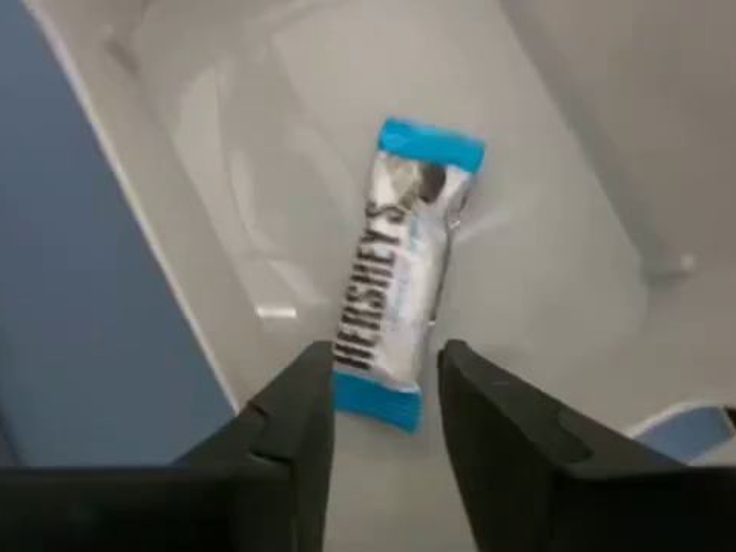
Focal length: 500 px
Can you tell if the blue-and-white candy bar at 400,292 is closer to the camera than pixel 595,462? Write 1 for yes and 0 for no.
0
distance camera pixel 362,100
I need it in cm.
about 16.9cm
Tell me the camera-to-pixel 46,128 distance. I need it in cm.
about 16.3cm
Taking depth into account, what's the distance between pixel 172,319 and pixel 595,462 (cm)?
about 13.5cm
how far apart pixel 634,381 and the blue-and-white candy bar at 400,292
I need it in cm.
about 7.0cm
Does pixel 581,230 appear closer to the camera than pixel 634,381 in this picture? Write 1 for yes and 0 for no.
0
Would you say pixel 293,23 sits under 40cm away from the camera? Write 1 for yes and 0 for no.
1
